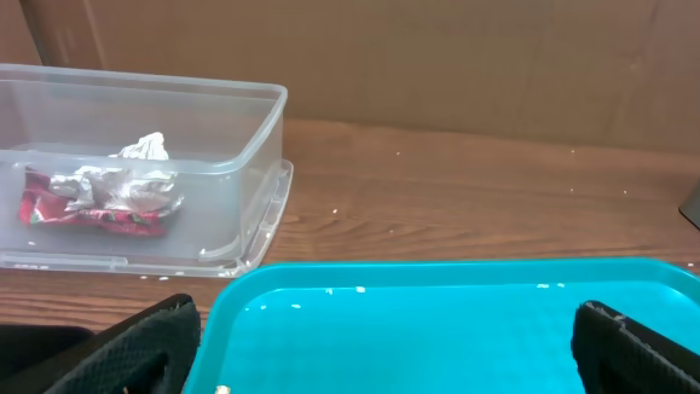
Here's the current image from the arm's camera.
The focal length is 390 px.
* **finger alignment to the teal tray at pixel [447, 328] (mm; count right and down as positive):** [45, 158]
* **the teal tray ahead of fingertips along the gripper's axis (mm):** 143
